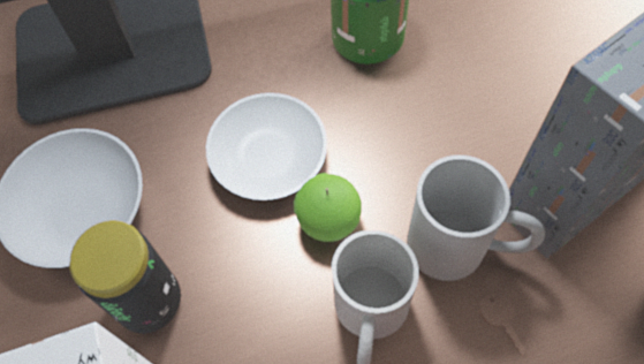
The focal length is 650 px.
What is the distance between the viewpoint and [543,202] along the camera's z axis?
1.806 feet

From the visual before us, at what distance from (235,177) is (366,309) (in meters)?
0.209

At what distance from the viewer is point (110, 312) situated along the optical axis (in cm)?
52.1

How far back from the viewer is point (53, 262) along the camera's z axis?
23.16 inches

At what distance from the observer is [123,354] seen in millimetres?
357

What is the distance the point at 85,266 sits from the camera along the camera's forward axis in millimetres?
483

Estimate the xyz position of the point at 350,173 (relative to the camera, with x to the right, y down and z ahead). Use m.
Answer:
(0.028, -0.009, 0.650)

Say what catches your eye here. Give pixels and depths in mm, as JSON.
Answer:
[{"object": "mug", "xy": [372, 285], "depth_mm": 595}, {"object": "jar", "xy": [124, 277], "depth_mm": 479}, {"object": "bowl", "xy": [65, 194], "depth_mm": 645}]

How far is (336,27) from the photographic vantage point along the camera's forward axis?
67.2cm

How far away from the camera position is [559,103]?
454 millimetres

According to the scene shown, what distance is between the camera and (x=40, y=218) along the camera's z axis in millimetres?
632

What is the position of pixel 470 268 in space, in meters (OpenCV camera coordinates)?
(0.128, 0.075, 0.583)
